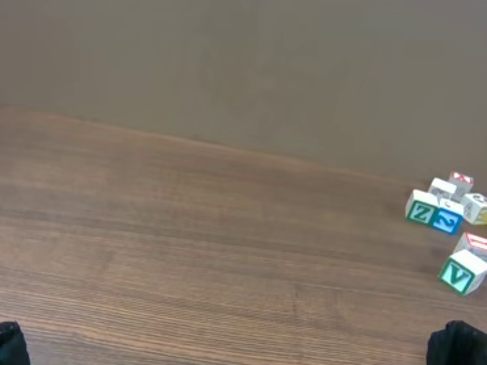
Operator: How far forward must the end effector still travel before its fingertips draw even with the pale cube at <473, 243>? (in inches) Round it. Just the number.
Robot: 12
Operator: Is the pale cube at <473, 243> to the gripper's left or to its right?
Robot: right
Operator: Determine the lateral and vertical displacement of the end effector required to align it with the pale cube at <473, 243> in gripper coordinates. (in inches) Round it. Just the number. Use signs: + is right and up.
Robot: (10, -7)
